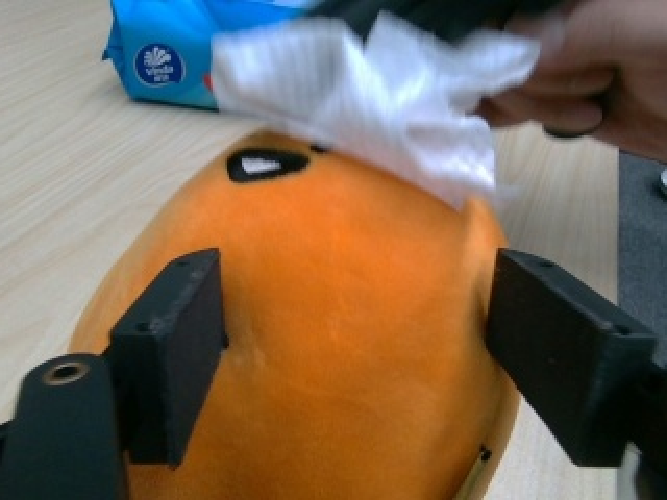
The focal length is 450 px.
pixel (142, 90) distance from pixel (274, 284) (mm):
280
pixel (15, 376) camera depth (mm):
176
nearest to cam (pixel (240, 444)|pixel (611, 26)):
pixel (240, 444)
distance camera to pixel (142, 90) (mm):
314
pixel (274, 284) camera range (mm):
93
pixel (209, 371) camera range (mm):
83
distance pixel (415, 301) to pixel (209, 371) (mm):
43
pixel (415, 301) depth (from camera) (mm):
92
